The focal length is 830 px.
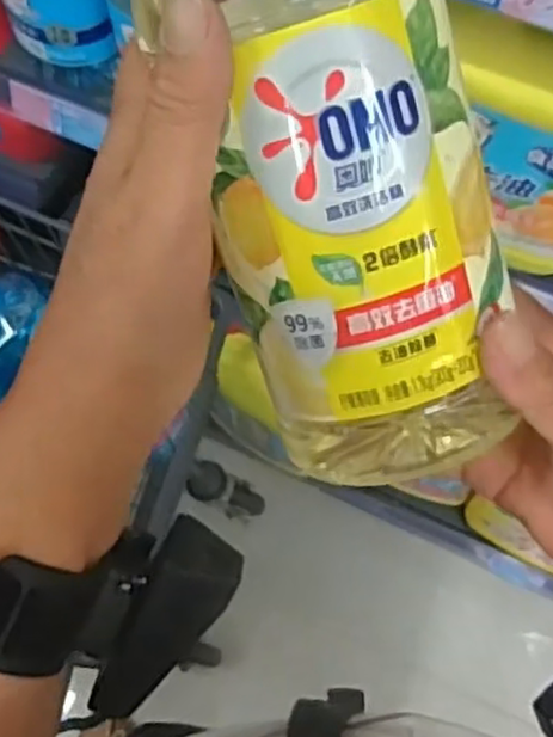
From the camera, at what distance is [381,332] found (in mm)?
275

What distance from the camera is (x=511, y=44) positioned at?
49.2cm

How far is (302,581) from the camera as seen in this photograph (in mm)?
1344

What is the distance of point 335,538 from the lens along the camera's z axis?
1342 millimetres

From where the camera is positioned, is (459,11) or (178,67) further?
(459,11)

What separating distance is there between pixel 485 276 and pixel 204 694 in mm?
1117

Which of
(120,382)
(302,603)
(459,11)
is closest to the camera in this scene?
(120,382)

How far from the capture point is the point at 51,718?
0.307 meters

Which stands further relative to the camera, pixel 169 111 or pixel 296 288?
pixel 296 288

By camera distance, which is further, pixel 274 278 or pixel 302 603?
pixel 302 603

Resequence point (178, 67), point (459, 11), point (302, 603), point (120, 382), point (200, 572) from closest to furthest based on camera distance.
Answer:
point (178, 67), point (120, 382), point (200, 572), point (459, 11), point (302, 603)

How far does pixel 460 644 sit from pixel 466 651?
0.042 feet

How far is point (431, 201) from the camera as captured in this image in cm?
26.4

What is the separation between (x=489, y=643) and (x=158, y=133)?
117.4cm

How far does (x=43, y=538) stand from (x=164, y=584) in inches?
1.92

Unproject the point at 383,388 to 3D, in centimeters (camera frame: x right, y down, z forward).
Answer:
(3.7, 0.7, 28.3)

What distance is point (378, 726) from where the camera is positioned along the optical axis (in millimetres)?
398

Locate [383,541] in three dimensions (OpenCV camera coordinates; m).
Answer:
(0.169, 0.269, 1.327)

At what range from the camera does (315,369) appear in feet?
0.934

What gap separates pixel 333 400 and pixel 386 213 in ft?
0.225

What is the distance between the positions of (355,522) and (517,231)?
0.807 metres

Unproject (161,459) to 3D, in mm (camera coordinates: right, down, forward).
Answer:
(-137, 107, 1012)

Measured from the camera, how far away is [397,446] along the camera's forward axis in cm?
32.5
